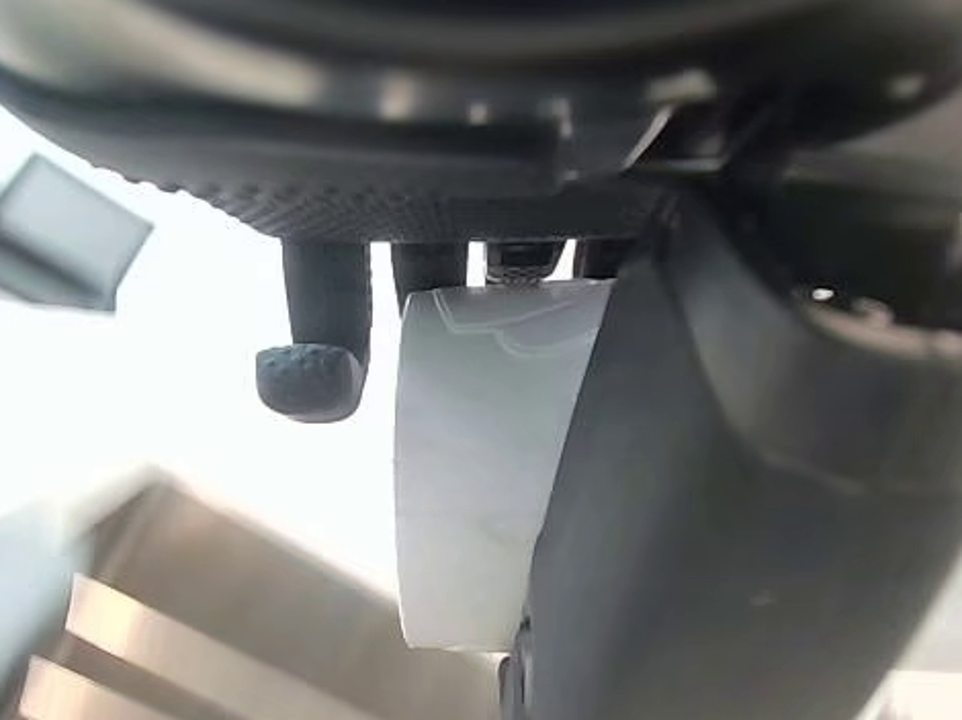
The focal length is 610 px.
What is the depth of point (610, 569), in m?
0.068
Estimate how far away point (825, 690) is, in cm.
6.2
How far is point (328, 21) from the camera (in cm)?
4.4
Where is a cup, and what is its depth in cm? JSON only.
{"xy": [484, 455], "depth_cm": 9.4}
